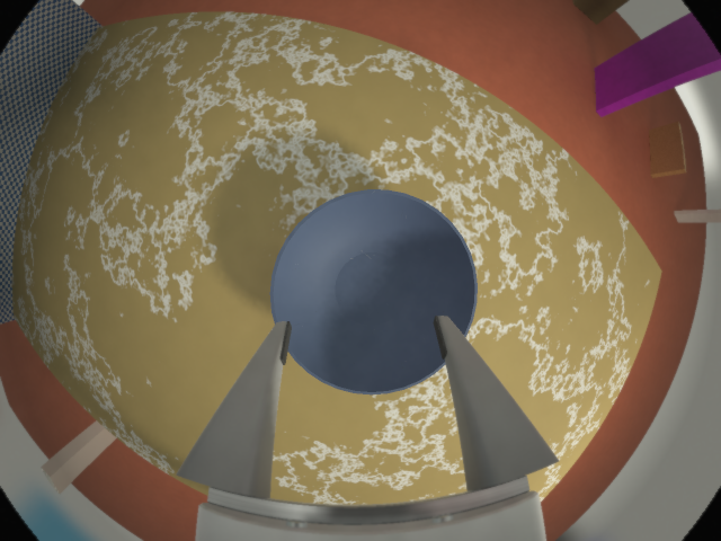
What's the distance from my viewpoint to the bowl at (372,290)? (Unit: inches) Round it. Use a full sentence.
Relative to the camera, the bowl at (372,290) sits at a depth of 11 in.
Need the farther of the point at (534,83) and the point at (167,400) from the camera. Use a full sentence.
When the point at (534,83) and the point at (167,400) are compared by camera distance, the farther is the point at (534,83).
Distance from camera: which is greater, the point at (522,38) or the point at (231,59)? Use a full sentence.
Of the point at (522,38) and the point at (231,59), the one sitting further away is the point at (522,38).
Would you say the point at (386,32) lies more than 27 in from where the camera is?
yep
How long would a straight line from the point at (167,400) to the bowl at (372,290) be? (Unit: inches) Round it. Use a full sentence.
From the point at (167,400) to the bowl at (372,290) it is 13 in.
